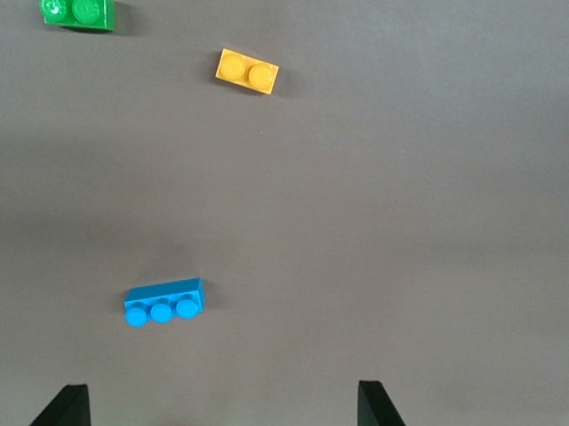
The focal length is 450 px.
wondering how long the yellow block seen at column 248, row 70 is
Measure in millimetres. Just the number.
62

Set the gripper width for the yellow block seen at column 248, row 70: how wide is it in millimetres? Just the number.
33

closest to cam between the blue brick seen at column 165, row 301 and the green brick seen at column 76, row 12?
green brick

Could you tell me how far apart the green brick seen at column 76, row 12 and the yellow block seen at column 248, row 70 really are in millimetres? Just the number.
180

